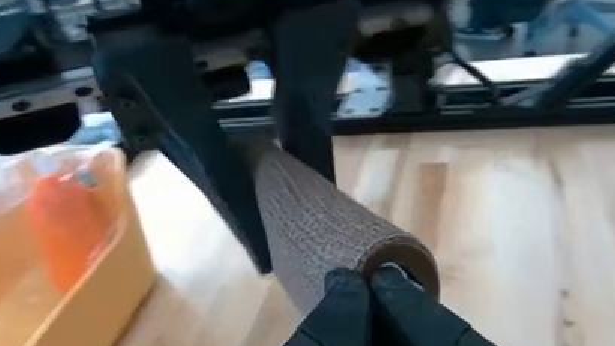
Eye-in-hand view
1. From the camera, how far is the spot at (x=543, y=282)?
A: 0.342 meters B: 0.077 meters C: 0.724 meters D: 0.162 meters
A
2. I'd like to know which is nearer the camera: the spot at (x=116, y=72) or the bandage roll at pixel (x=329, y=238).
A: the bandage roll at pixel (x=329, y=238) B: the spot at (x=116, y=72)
A
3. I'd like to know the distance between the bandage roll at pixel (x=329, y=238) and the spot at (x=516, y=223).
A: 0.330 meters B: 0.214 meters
A
